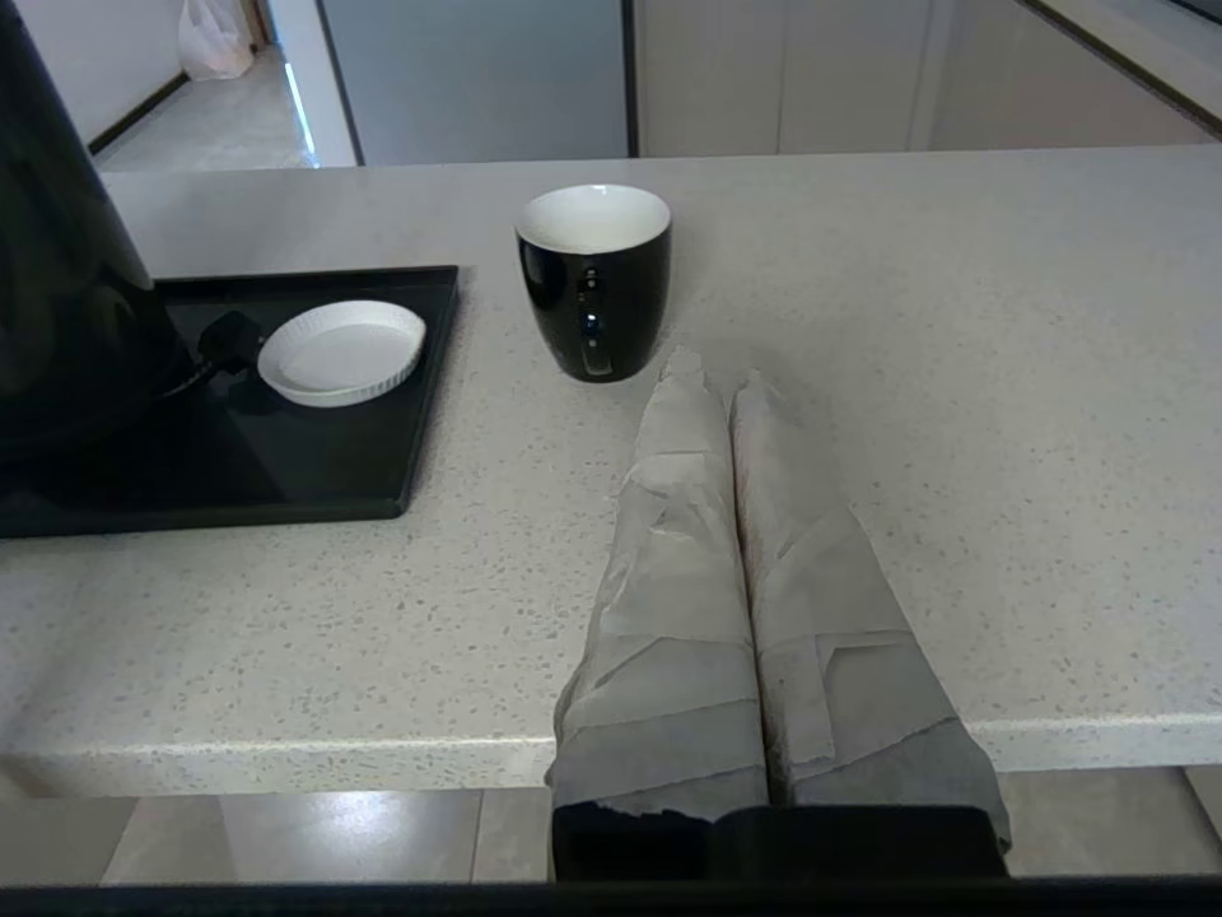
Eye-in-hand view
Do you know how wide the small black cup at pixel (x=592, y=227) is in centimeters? 7.8 cm
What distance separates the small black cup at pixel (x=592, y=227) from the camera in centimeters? 50.3 cm
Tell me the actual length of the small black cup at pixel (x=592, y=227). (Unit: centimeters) 12.2 cm
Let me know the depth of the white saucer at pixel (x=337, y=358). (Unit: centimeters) 51.8 cm
